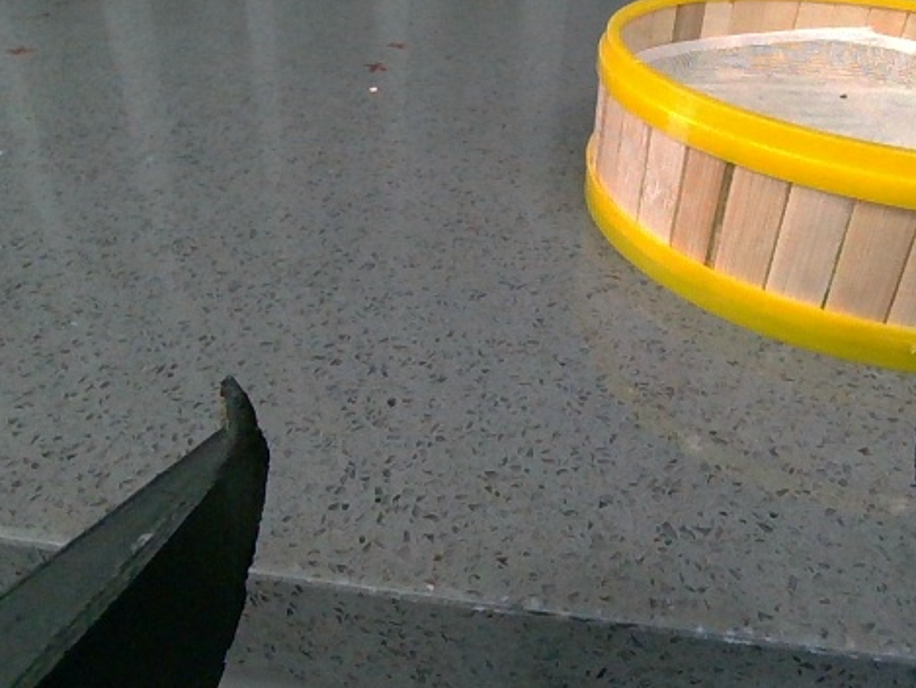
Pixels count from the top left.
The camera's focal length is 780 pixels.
The basket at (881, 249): left or right of the hand?
right
What is the forward (approach-axis) distance from the jaw tips to the basket (cm)?
11.3 centimeters
